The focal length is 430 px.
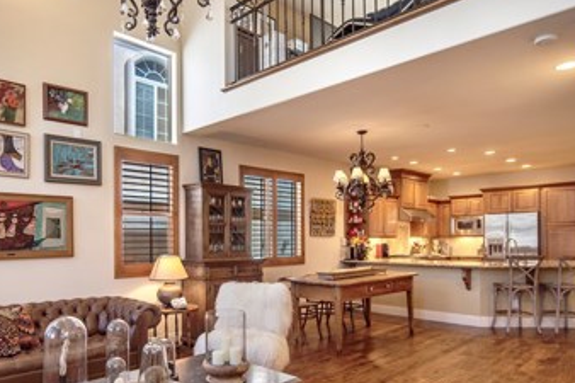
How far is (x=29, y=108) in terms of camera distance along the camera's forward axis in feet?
13.1

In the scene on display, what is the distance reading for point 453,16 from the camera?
353 centimetres

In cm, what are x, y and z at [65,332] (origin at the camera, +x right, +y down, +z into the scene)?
(-121, 77, 209)

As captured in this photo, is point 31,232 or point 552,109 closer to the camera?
point 31,232

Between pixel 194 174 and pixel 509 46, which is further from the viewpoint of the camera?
pixel 194 174

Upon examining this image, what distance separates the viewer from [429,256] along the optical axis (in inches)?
385

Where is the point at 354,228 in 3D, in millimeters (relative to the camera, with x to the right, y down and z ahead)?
(1161, 748, 8321)

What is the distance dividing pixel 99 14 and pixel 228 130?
1975mm

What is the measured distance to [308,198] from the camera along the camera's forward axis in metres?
7.50

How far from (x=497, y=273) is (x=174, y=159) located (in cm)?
505

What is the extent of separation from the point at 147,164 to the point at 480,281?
5157mm

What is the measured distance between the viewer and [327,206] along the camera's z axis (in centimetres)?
789

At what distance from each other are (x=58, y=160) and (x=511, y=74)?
4.23 metres

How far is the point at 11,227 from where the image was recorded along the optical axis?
3.69 meters

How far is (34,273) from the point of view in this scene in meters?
3.83

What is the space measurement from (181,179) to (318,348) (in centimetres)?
271

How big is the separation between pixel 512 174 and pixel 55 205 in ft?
29.9

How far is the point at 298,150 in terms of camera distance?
7.12 meters

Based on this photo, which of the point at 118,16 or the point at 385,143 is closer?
the point at 118,16

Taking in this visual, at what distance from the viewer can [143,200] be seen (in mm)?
4913

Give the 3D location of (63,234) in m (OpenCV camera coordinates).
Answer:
(-2.34, 0.44, 4.09)

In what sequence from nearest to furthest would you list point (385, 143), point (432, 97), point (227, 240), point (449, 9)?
1. point (449, 9)
2. point (432, 97)
3. point (227, 240)
4. point (385, 143)

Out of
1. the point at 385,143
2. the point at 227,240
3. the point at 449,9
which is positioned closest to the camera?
the point at 449,9
